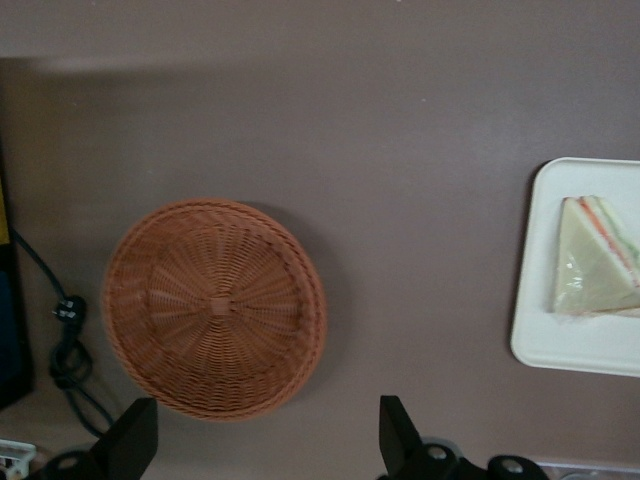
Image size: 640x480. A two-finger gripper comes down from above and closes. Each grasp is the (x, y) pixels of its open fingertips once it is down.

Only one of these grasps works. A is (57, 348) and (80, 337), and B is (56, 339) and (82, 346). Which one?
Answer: B

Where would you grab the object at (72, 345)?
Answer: [[51, 342], [85, 346]]

